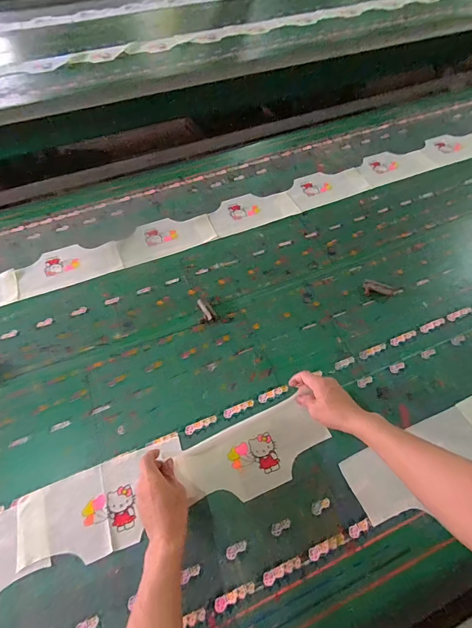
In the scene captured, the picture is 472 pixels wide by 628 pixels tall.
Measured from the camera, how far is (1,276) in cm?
84.9

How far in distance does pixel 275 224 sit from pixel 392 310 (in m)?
0.373

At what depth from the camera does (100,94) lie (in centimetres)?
151.4

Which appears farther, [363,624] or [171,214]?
[171,214]

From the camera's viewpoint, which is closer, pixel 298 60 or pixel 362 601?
pixel 362 601

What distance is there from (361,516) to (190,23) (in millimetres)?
2226

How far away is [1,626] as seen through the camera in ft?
1.613

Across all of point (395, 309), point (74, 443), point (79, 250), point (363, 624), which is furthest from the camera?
point (79, 250)

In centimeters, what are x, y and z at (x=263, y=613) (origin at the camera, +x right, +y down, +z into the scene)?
(4.0, 43.4, 49.5)

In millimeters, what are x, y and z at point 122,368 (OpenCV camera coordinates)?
(-240, 115, 724)

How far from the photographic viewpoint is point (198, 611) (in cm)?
49.3

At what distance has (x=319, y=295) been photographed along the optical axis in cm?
80.2

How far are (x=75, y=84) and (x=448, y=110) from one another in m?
1.464

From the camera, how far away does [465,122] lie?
116.0cm

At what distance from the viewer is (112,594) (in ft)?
1.665

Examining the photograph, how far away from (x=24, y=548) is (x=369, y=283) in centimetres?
82.4

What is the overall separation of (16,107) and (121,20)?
0.831m

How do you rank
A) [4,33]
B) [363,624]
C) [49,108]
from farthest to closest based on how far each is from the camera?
[4,33] > [49,108] > [363,624]

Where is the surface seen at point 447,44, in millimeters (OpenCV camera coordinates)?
(895, -1144, 1450)

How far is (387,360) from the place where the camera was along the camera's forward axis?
70.2cm

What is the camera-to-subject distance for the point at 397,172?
3.254ft

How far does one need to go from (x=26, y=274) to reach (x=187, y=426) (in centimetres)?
56.9

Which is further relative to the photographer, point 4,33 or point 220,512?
point 4,33
